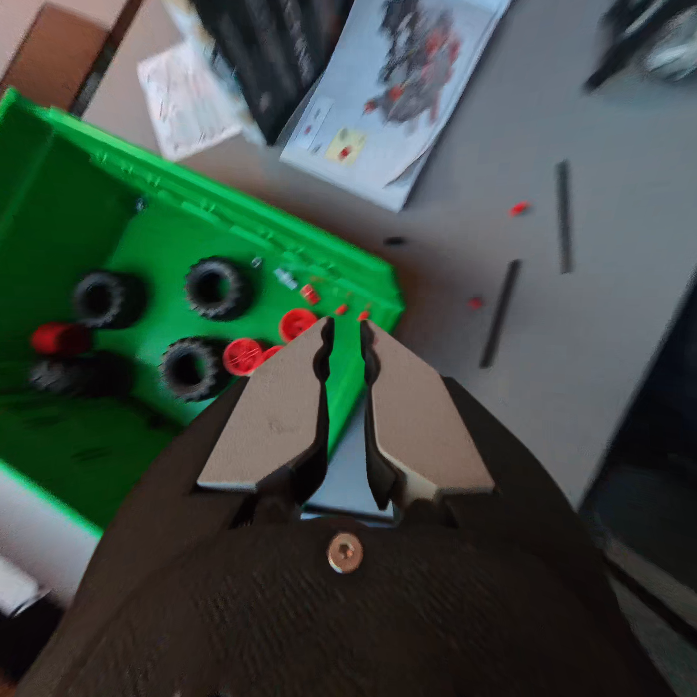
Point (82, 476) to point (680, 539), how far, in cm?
46.4

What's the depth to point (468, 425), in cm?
7.8

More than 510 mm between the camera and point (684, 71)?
no

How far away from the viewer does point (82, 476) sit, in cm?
18.2

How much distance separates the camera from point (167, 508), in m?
0.060

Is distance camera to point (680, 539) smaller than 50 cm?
yes

